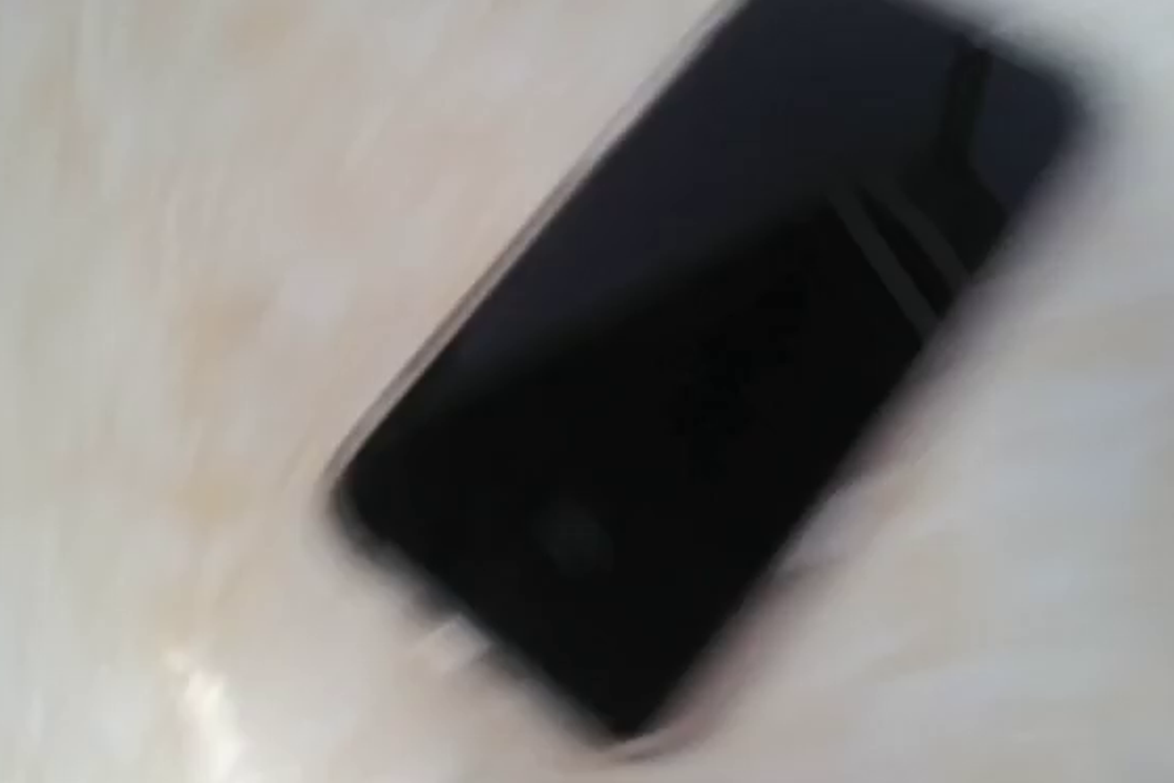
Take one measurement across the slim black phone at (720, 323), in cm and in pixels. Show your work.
Real span ≈ 6.9 cm
Edge pixels: (550, 203), (867, 428)
Span in the image = sqrt((867 - 550)^2 + (428 - 203)^2) = 389 px
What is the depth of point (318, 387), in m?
0.19
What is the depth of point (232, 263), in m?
0.20
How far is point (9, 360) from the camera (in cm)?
20.5
